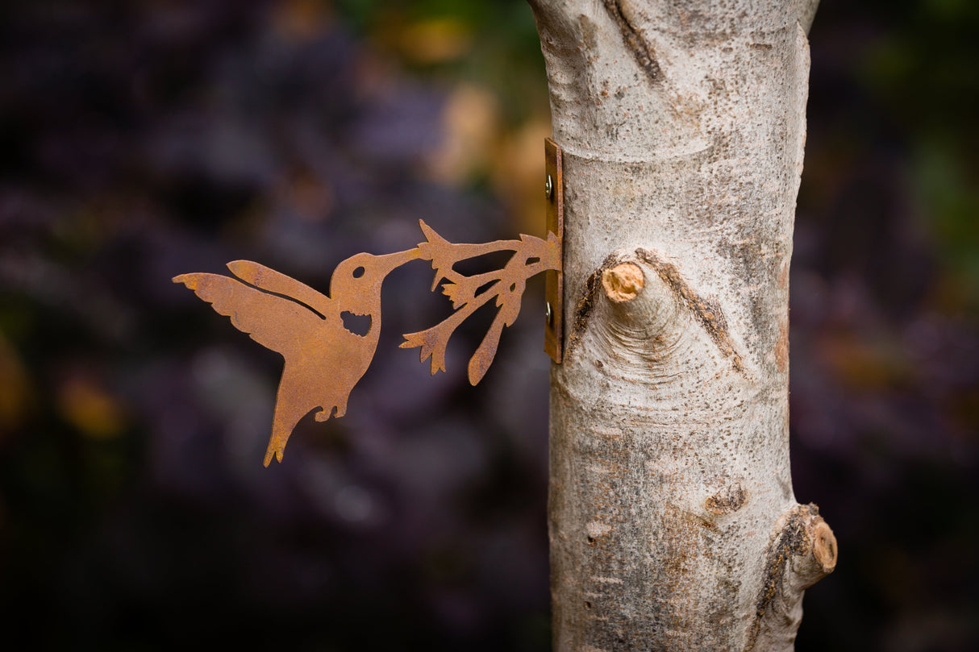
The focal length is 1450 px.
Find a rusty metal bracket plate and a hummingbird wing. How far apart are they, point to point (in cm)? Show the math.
Rusty metal bracket plate: at (558, 232), depth ~ 67.0 cm
Hummingbird wing: at (256, 310), depth ~ 62.9 cm
Gap in the image plane ~ 13.8 cm
Depth gap = 67.0 - 62.9 = 4.1 cm
Distance = sqrt(gap in the image plane**2 + depth gap**2) = sqrt(13.8**2 + 4.1**2) = 14.4 cm
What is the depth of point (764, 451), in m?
0.67
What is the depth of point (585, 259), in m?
0.66
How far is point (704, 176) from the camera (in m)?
0.64
